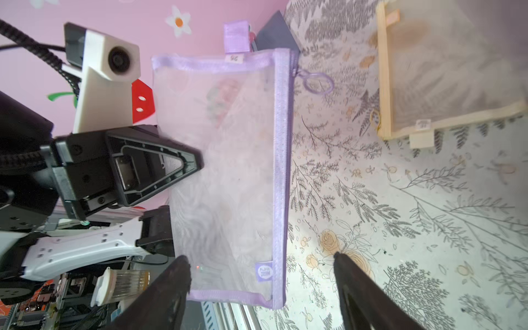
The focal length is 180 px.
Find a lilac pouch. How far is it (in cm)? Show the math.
Location: (222, 171)
Edge pixels: (221, 58), (235, 302)
Size in the image = sqrt((235 - 221)^2 + (302 - 58)^2) = 244 px
Actual size ≈ 17.7 cm
Distance from the camera = focal length * actual size / size in the image = 180 * 17.7 / 244 = 13.1 cm
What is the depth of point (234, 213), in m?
0.145
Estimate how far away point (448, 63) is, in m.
0.225
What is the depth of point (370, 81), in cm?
28.8
